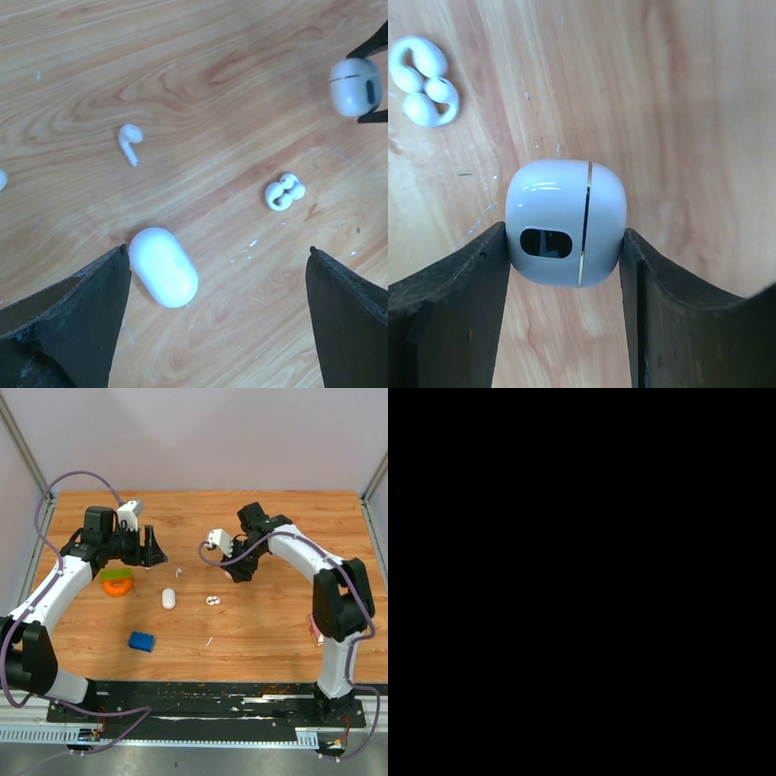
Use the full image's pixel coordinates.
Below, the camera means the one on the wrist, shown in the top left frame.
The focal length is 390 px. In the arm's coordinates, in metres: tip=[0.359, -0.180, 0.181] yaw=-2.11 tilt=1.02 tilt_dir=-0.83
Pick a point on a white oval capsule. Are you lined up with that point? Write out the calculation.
White oval capsule: pixel (164, 266)
Spot straight below the gripper: (122, 242)
Gap right in the image ~ 0.027 m
Gap up in the image ~ -0.018 m
Image right, in the arm's axes = (cos(yaw), sin(yaw)) = (cos(-2.11), sin(-2.11)) = (-0.513, -0.858)
Image up, in the arm's axes = (-sin(yaw), cos(yaw)) = (0.858, -0.513)
Move = gap right * image right + gap up * image up = 0.027 * (-0.513, -0.858) + (-0.018) * (0.858, -0.513) = (-0.029, -0.014) m
Target = tip + move = (0.359, -0.180) + (-0.029, -0.014) = (0.330, -0.194) m
Length of the move = sqrt((-0.029)**2 + (-0.014)**2) = 0.032 m
Lined up (within 0.02 m)? 0.032 >= 0.02, so no
